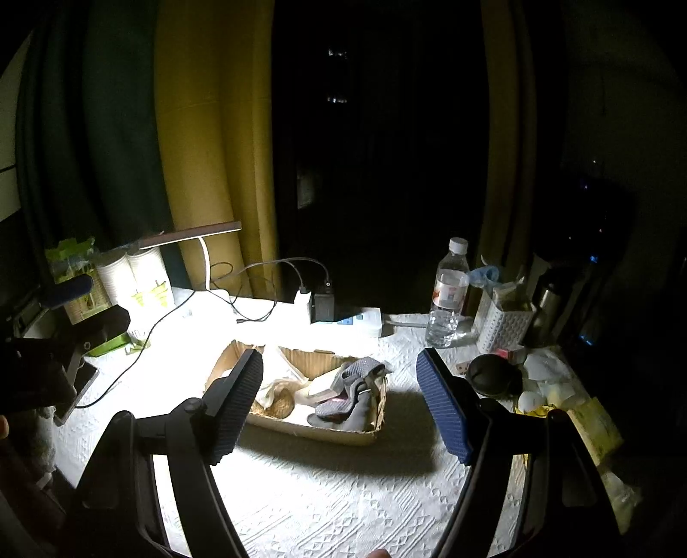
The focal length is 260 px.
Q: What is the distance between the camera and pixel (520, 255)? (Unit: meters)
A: 0.906 metres
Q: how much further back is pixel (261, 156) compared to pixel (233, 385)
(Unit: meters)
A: 0.463 metres
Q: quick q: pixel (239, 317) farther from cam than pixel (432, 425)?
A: yes
